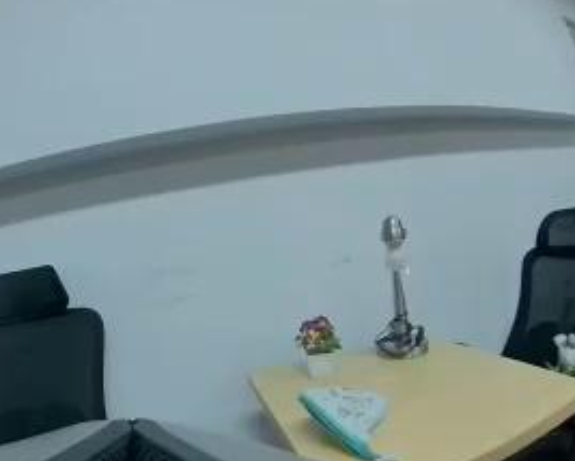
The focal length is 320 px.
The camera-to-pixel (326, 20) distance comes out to 1207 mm.
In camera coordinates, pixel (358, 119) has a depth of 1308 mm.
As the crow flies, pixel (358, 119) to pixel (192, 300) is 912 mm.
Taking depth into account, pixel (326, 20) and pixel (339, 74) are 237 mm apart.
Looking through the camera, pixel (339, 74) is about 1181 mm away.
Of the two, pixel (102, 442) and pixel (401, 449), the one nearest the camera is pixel (102, 442).
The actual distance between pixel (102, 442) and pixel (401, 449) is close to 582 mm.
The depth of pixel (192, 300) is 1048 mm.
